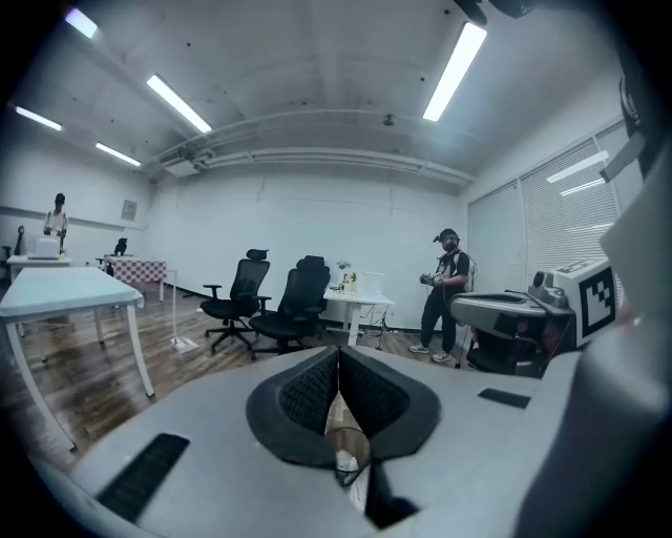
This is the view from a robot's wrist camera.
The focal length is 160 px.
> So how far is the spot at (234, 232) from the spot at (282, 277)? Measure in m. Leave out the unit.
1.34
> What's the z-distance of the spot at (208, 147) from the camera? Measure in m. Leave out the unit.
2.17
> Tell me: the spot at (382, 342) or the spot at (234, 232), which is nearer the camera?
spot at (382, 342)
